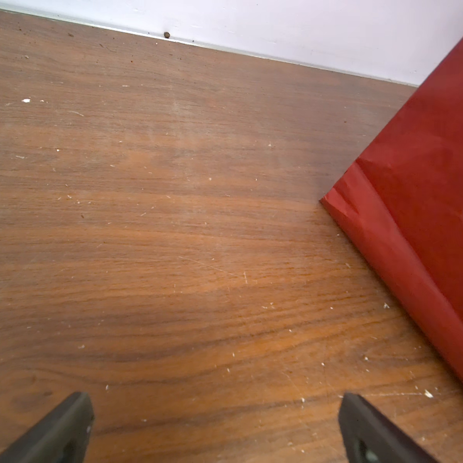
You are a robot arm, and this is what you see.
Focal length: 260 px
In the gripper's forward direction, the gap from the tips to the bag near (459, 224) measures 9 centimeters.
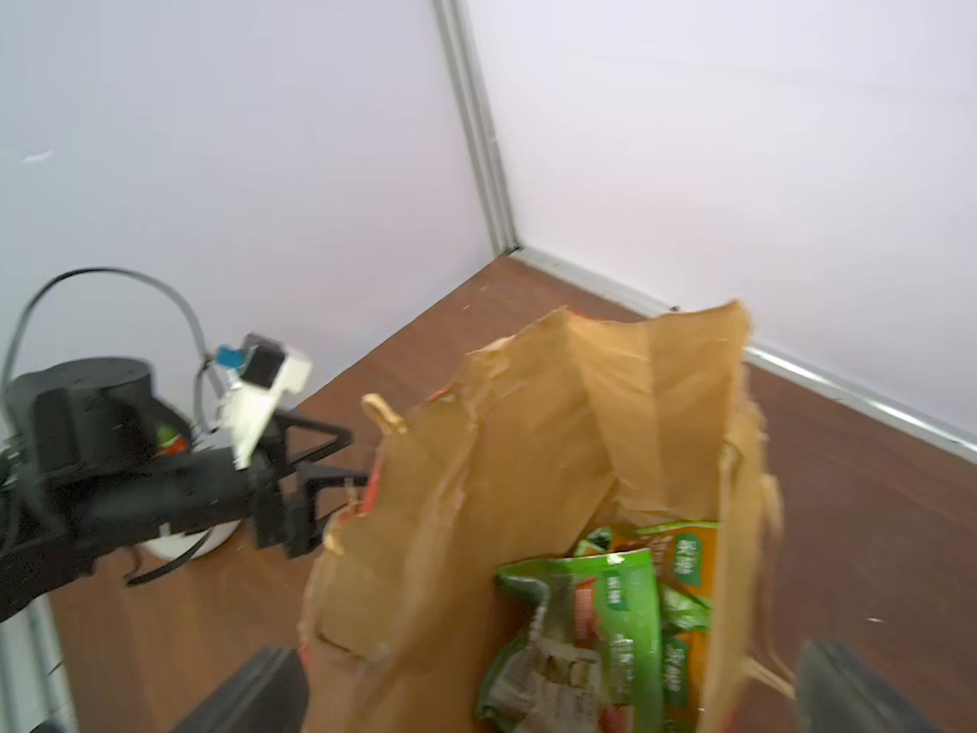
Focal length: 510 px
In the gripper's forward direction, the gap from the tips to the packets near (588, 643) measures 20 centimeters.
